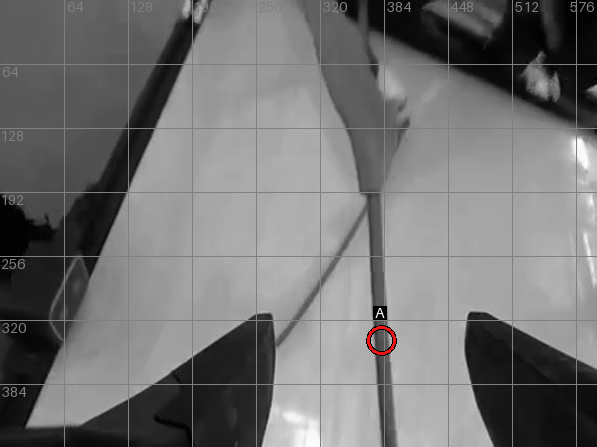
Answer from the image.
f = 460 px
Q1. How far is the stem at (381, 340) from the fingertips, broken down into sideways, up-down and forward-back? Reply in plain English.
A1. Roughly 30mm to the right, 129mm down and 215mm forward.

